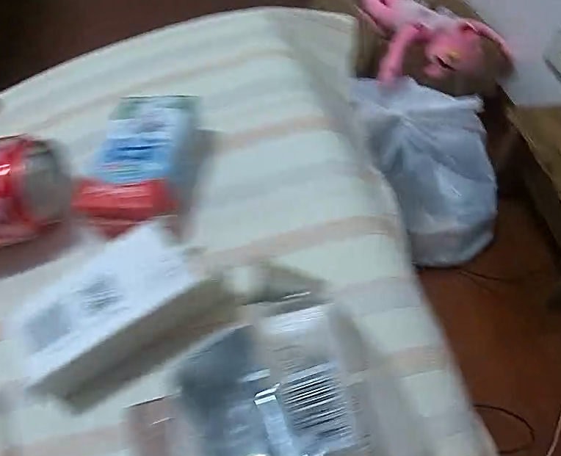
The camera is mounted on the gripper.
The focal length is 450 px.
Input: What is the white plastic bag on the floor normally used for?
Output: It is normally used for carrying or storing things.
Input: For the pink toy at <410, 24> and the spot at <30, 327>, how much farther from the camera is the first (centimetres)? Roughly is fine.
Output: Approximately 53 cm
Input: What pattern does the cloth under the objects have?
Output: Stripes
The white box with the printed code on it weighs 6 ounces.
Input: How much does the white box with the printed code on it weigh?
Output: 6 ounces
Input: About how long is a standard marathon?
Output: About 42 kilometres
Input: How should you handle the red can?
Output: Grip gently, without denting it.
